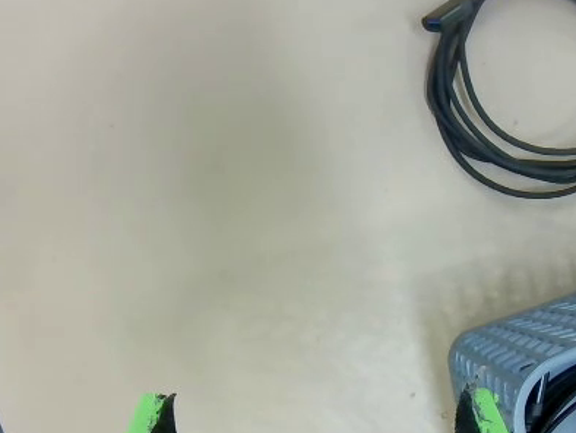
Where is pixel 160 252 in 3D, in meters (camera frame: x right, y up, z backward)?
(-0.078, -0.021, -0.317)

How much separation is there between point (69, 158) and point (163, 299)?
10.8cm

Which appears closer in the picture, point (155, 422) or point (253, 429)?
point (155, 422)

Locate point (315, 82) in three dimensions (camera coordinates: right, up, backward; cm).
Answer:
(1.6, 8.3, -32.2)

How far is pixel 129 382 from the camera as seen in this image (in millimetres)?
313

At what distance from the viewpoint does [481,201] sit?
1.048ft

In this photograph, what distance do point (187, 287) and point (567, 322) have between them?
0.220m

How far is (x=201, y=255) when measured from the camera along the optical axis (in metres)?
0.317

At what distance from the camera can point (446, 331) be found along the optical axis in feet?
1.037

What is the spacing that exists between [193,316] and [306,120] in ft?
0.452

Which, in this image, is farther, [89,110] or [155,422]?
[89,110]

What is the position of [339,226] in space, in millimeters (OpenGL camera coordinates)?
(31, -6, -318)

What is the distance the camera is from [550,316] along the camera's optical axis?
0.908 feet

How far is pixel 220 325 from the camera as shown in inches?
12.41

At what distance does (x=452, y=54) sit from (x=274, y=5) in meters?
0.118

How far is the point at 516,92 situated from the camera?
1.059 feet

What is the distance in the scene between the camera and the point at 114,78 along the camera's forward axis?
0.321 meters

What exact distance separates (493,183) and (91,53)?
0.892ft

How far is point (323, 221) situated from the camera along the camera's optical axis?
1.044 ft

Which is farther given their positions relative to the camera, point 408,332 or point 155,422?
point 408,332

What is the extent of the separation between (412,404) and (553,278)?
0.410 feet
